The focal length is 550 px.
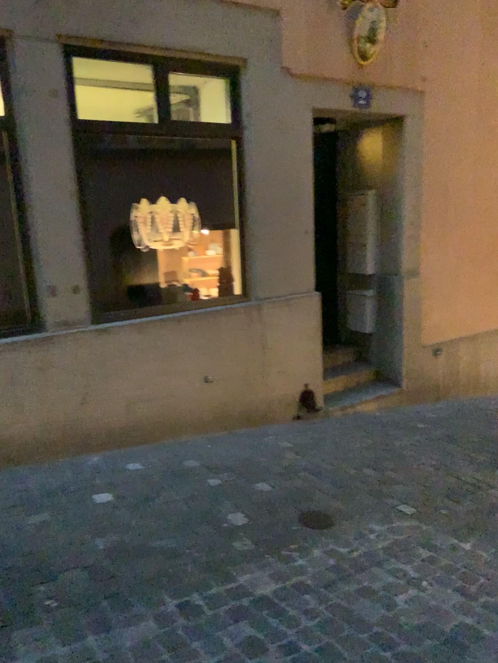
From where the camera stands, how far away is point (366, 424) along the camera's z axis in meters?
4.45

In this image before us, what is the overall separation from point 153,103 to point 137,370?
5.66 feet

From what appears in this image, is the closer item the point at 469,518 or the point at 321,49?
the point at 469,518

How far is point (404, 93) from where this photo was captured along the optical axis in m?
4.54

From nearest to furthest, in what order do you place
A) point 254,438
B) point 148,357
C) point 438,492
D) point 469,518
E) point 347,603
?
point 347,603 → point 469,518 → point 438,492 → point 148,357 → point 254,438

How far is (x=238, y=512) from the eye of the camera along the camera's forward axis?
2883 millimetres

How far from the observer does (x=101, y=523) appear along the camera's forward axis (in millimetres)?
2672

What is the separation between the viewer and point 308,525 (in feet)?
9.20

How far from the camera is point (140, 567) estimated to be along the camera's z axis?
7.72 ft

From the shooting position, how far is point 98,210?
338cm

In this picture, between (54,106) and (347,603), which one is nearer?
(347,603)

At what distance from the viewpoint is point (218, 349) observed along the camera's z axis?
156 inches

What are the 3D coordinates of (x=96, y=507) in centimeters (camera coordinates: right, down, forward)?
(-78, 94, 281)

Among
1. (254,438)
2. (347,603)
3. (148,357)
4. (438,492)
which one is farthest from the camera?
(254,438)

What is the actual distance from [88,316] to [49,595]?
171 centimetres

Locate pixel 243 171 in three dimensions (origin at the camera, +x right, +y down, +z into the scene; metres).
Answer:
(-0.03, -1.09, 3.91)

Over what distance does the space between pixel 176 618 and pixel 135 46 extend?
10.0 feet

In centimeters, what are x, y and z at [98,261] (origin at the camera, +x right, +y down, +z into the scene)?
(-94, -39, 344)

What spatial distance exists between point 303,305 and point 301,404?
806 mm

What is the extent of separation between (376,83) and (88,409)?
3378 mm

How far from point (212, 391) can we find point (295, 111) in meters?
2.15

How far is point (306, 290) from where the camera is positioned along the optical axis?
14.2 feet

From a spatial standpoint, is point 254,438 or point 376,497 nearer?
point 376,497
